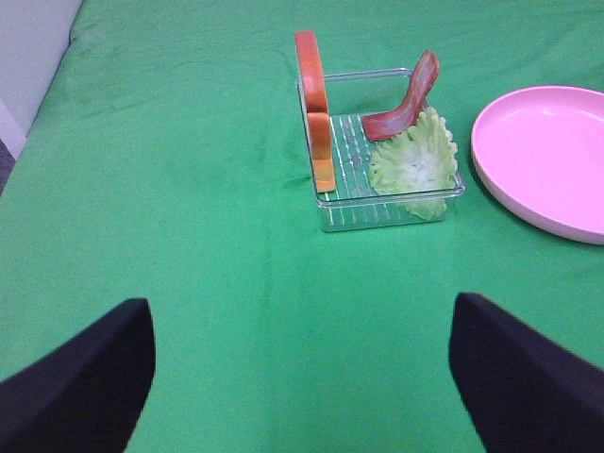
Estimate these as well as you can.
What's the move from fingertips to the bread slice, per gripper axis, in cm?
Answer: 1.6 cm to the right, then 2.0 cm up, then 30.0 cm forward.
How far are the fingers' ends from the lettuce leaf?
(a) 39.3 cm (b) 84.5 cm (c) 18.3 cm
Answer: (a)
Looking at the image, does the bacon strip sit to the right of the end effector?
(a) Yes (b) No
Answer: (a)
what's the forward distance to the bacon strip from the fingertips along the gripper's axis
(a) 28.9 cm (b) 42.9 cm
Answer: (b)
